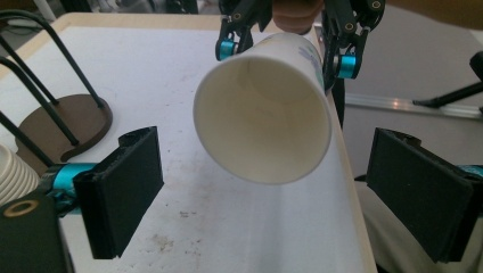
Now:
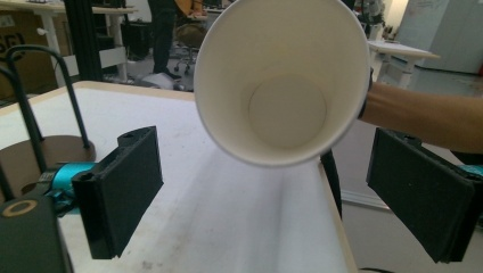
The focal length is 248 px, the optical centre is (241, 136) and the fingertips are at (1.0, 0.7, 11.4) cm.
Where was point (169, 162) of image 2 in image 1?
[181, 109]
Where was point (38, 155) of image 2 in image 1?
[58, 123]
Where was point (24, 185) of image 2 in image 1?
[61, 155]
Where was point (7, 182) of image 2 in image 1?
[44, 153]
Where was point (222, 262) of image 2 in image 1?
[244, 205]
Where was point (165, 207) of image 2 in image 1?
[188, 160]
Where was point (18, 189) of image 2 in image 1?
[57, 158]
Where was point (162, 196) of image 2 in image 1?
[182, 148]
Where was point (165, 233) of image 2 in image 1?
[192, 185]
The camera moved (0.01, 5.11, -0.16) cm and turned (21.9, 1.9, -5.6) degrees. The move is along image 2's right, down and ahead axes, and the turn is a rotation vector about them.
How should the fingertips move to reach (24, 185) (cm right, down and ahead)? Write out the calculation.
In image 1: (61, 155)
Lens distortion: small
Corrected for the turn = (61, 155) rotated by (-21.9, -1.9, 5.6) degrees = (23, 239)
Parallax in y = 239 − 185 = 54 px
Pixels from centre = 239 − 136 = 103 px
Depth = (focal length × move down − pixels from centre × move ahead) / parallax = (248 × 5.11 − 103 × (-0.16)) / 54 = (1267.28 − (-16.48)) / 54 = 1283.76 / 54 = 23.8 cm
Right of the camera ≈ -21.1 cm
Down from the camera ≈ 4.8 cm
Offset = (right, down, depth) − fingertips = (-21.1, 4.8, 23.8) − (1.0, 0.7, 11.4) = (-22.1, 4.1, 12.4) cm
Between the fingers? no
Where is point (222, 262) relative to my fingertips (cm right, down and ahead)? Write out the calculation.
In image 1: (244, 205)
Lens distortion: small
Corrected for the turn = (244, 205) rotated by (-21.9, -1.9, 5.6) degrees = (222, 325)
Parallax in y = 325 − 262 = 63 px
Pixels from centre = 325 − 136 = 189 px
Depth = (focal length × move down − pixels from centre × move ahead) / parallax = (248 × 5.11 − 189 × (-0.16)) / 63 = (1267.28 − (-30.24)) / 63 = 1297.52 / 63 = 20.6 cm
Right of the camera = (x − centre x) × depth / focal length = (222 − 241) × 20.6 / 248 = -1.6 cm
Down from the camera = (y − centre y) × depth / focal length = (262 − 136) × 20.6 / 248 = 10.5 cm
Offset = (right, down, depth) − fingertips = (-1.6, 10.5, 20.6) − (1.0, 0.7, 11.4) = (-2.6, 9.8, 9.2) cm
Between the fingers? no
